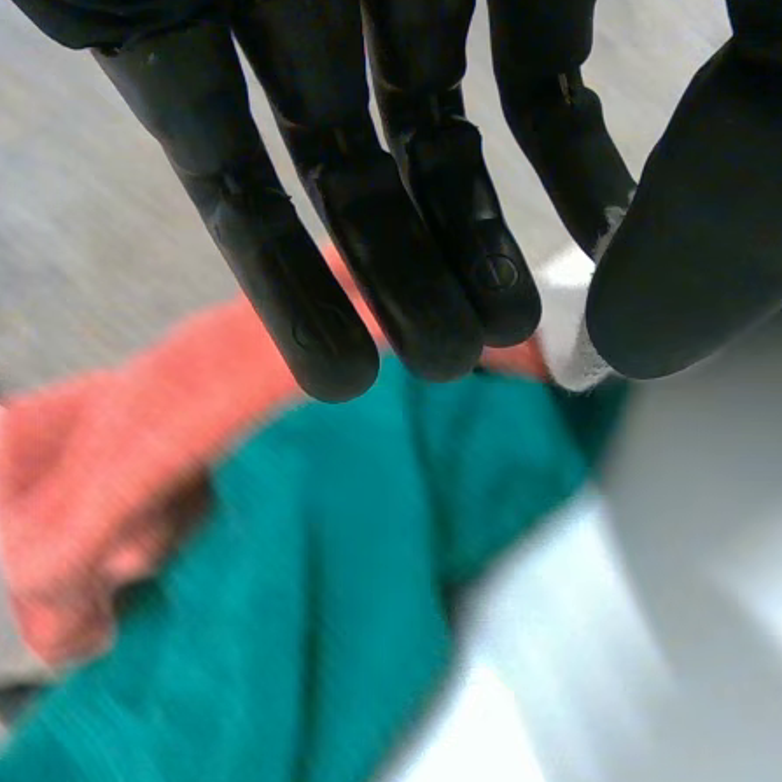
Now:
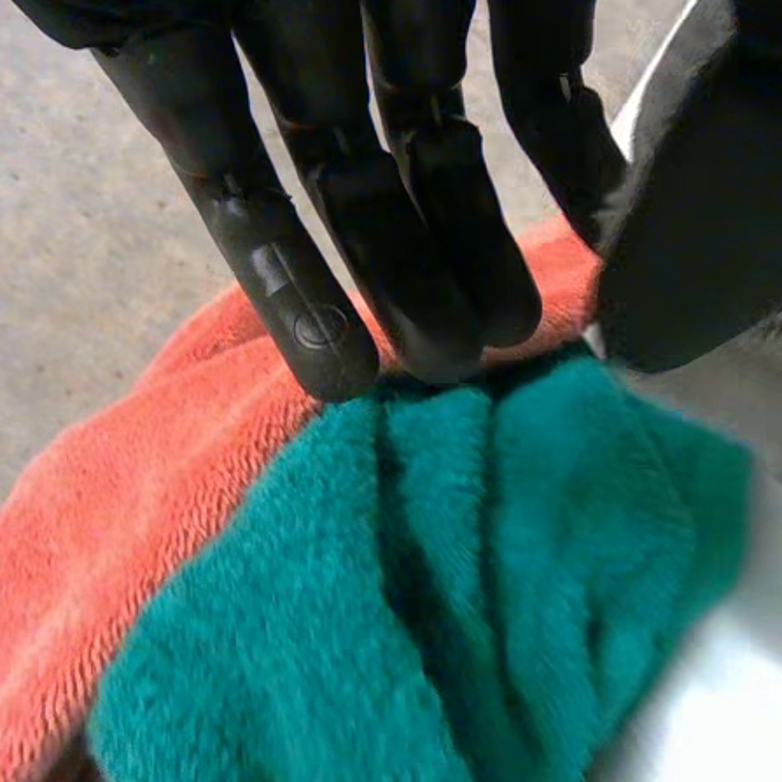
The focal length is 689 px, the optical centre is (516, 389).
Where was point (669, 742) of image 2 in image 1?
[512, 571]
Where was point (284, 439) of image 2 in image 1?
hidden
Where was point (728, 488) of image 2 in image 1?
[585, 459]
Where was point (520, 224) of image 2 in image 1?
hidden
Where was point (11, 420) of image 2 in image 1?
[86, 277]
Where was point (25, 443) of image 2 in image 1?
[89, 297]
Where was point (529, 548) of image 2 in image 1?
[477, 450]
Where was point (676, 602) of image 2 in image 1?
[540, 499]
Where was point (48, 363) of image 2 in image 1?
[132, 244]
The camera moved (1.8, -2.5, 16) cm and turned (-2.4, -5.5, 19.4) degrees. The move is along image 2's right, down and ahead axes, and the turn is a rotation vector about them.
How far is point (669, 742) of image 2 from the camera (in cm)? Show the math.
In image 1: (512, 571)
Lens distortion: small
With the camera's turn undone = (512, 571) rotated by (2.4, 5.5, -19.4) degrees = (633, 522)
Disparity in y = 522 - 742 = -220 px
Pixels from centre = 522 - 389 = 133 px
Depth = (focal length · move down - pixels from centre · move ahead) / disparity = (689 · (-2.5) - 133 · 16) / (-220) = (-1722.5 - 2128) / (-220) = -3850.5 / (-220) = 17.5 cm
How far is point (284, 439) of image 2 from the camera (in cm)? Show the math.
In image 1: hidden, so can't triangulate
Estimated depth ≈ 18.3 cm
